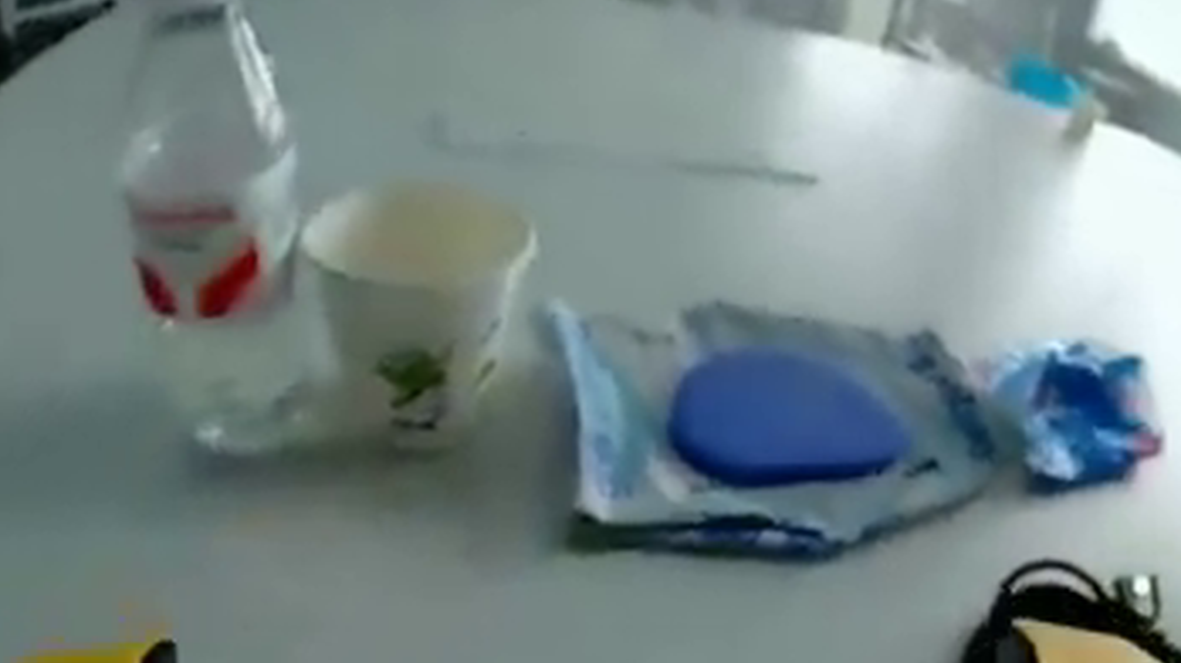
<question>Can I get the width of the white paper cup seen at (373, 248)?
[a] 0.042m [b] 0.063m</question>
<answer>b</answer>
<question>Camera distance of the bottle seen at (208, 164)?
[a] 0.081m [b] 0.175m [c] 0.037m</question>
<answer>b</answer>
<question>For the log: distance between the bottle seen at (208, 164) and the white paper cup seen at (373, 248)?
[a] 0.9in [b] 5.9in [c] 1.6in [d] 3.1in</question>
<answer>d</answer>
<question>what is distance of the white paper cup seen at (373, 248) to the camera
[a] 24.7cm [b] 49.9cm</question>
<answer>a</answer>
